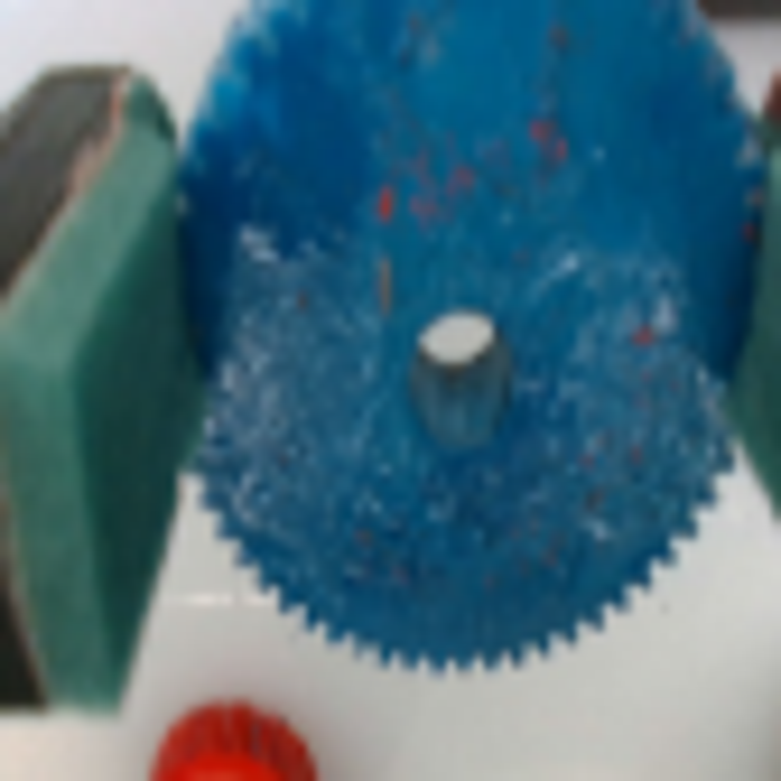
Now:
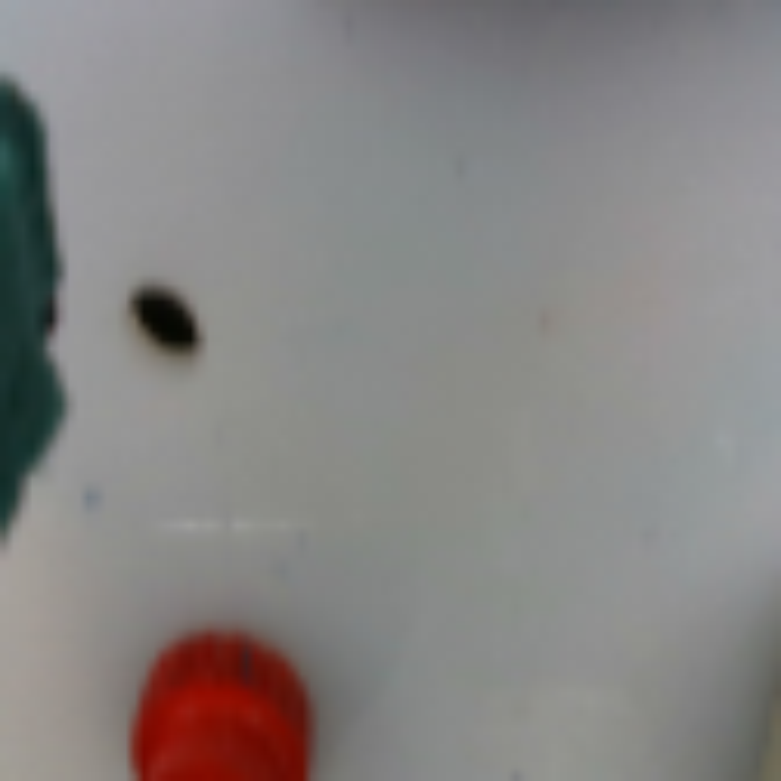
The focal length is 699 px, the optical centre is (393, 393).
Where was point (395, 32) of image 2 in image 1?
out of view
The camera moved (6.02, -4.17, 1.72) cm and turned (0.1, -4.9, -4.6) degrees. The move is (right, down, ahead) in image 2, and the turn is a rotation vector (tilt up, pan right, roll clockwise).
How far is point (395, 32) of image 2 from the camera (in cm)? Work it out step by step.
In image 1: out of view, so can't triangulate
Estimated depth ~ 26.3 cm
